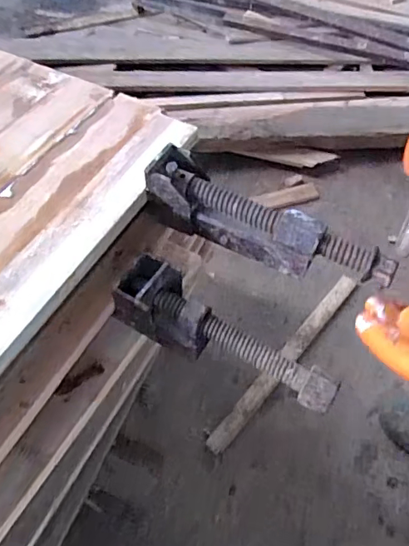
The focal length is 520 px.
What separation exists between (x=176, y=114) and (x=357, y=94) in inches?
21.25

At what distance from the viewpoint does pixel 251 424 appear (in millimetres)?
999

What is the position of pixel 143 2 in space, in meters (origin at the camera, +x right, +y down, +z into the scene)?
(-0.221, -0.974, 1.762)

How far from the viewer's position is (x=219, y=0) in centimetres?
178.6

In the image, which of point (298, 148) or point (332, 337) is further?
point (298, 148)

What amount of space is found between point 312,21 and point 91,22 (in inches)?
30.53

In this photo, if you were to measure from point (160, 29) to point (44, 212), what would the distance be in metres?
1.475

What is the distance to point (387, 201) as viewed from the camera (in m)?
1.327

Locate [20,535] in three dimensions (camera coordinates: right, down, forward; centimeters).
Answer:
(-17.1, 24.2, 52.7)

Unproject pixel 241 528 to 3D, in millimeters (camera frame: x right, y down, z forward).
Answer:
(64, 420, 921)

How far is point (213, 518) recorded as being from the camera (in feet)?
3.038

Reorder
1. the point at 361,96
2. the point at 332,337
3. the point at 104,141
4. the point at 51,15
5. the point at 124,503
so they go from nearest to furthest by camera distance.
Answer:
the point at 104,141 < the point at 124,503 < the point at 332,337 < the point at 361,96 < the point at 51,15

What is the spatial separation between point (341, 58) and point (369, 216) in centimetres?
60.3

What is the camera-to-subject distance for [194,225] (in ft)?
1.599

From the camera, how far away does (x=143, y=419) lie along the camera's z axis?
976mm

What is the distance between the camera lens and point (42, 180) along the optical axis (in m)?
0.471

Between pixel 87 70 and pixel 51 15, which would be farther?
pixel 51 15

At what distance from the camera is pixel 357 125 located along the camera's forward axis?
1316 millimetres

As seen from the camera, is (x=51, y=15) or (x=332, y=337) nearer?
(x=332, y=337)

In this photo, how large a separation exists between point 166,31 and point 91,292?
1489mm

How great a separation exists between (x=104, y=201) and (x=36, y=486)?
0.814ft

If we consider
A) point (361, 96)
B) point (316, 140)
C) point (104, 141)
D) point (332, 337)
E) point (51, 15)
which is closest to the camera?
point (104, 141)

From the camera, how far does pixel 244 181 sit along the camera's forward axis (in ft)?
4.346
